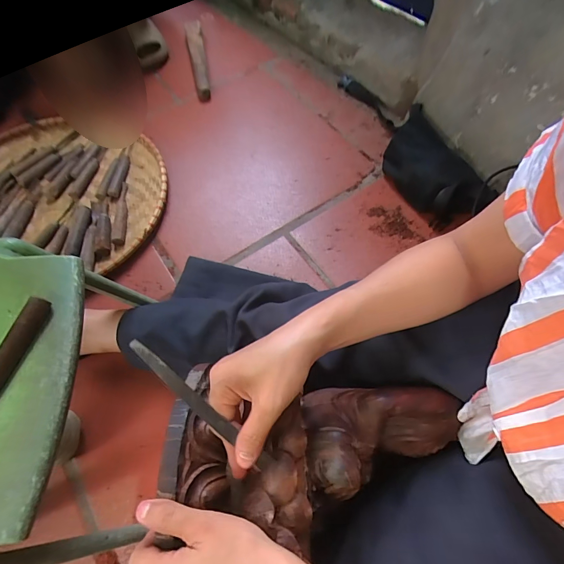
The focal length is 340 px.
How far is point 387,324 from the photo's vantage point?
32.7 centimetres

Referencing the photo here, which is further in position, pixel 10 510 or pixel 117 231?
pixel 117 231

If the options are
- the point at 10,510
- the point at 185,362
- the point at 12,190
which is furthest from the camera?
the point at 12,190

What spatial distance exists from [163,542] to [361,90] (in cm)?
98.4

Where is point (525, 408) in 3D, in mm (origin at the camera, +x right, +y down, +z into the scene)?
(195, 101, 272)

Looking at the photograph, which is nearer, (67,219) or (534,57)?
(534,57)

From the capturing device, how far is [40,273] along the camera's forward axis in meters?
0.355

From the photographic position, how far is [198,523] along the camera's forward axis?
253mm

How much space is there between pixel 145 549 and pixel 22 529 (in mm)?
98

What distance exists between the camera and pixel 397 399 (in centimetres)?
35.4

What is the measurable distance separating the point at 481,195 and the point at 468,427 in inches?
17.69

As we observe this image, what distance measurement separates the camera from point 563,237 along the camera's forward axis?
22.3 cm

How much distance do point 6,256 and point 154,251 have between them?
11.85 inches

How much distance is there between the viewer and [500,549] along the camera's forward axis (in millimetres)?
299

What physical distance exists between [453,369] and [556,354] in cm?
12.2

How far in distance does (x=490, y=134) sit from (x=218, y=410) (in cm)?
70.0

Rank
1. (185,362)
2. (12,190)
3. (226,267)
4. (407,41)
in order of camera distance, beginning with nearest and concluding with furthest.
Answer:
(185,362) < (226,267) < (12,190) < (407,41)

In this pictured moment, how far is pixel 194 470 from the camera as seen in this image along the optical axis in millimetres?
291

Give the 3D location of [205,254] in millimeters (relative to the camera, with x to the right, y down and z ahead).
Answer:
(-148, -53, 662)

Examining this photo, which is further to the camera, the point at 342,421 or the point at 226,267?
the point at 226,267

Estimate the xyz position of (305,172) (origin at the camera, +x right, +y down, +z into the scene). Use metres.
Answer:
(0.053, -0.242, 0.752)

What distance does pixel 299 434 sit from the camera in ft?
1.000

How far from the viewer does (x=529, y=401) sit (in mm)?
269
